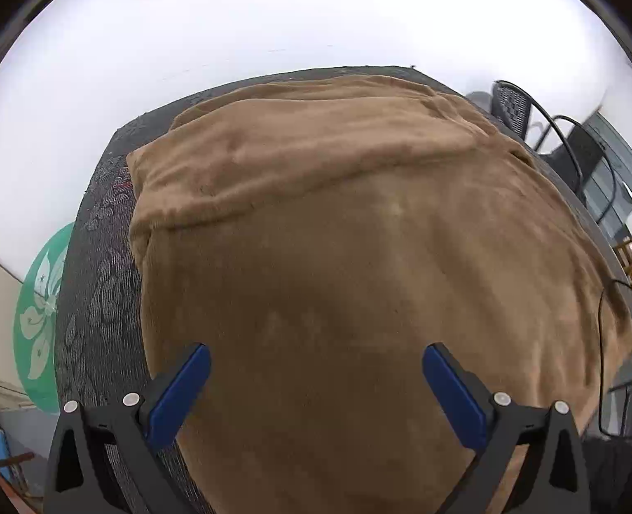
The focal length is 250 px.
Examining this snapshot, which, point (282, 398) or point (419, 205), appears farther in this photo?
point (419, 205)

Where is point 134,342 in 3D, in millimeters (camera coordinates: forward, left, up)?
(142, 132, -60)

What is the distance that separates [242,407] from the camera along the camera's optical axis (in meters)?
0.113

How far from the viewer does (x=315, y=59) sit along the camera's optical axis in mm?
445

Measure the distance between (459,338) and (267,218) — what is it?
154 mm

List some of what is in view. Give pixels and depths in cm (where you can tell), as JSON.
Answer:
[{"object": "dark patterned table", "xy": [94, 258]}, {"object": "green flower emblem", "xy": [37, 320]}, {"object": "tan fleece garment", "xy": [362, 258], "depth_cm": 16.3}]

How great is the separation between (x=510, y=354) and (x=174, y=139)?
35.3 centimetres

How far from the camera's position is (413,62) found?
0.523 m

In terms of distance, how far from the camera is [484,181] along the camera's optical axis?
0.711ft

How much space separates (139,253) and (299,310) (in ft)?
0.438

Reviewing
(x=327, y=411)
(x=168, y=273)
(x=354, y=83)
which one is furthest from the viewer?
(x=354, y=83)

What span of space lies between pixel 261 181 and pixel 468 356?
18.7 cm

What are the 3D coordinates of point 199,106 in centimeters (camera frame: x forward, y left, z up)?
(26.9, 15.4, 20.2)

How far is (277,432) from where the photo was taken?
10.6cm

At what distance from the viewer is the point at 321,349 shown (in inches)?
5.19

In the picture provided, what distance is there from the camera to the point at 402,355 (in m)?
0.127

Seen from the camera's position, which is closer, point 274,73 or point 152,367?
point 152,367

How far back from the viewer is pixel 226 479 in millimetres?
89
